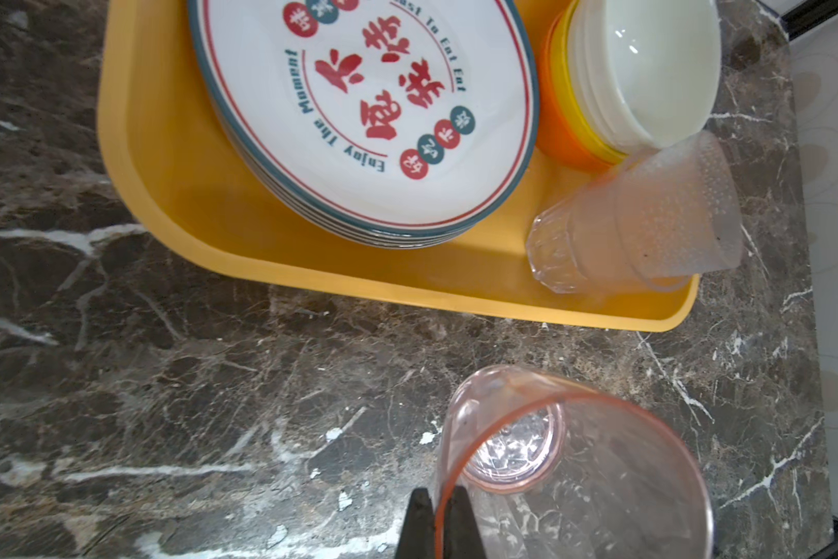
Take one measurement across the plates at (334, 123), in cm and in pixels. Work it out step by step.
Real span: about 18.5 cm
Edges: (222, 123), (536, 123)
Span in pixels = 536 - 222 = 314 px
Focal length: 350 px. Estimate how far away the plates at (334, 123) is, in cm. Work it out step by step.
Depth = focal length * real span / span in pixels = 350 * 18.5 / 314 = 20.6 cm
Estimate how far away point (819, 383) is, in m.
0.489
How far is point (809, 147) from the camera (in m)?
0.551
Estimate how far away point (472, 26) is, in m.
0.235
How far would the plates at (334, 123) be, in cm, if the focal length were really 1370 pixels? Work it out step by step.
Depth = focal length * real span / span in pixels = 1370 * 18.5 / 314 = 80.7 cm
